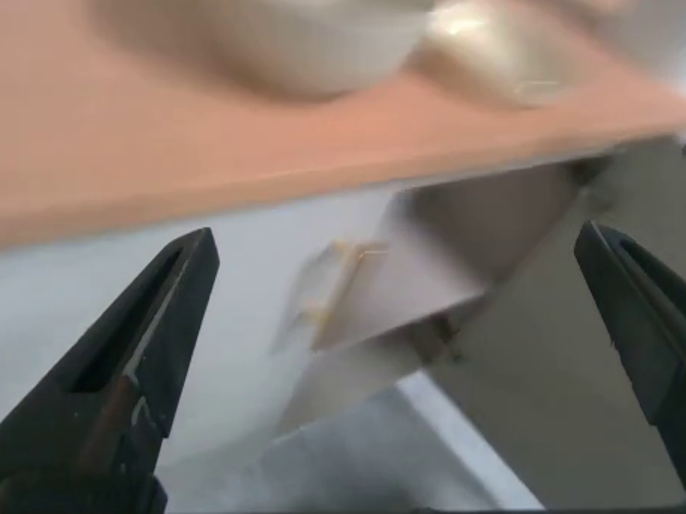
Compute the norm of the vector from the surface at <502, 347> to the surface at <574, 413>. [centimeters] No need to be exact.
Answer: 15
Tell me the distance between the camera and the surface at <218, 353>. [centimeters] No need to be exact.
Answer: 40
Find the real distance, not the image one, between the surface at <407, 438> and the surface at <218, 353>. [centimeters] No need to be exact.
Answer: 74
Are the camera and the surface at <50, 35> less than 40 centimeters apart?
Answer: Yes.
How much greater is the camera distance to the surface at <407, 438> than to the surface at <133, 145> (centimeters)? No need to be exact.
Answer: 81
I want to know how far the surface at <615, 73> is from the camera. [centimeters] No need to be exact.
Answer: 56
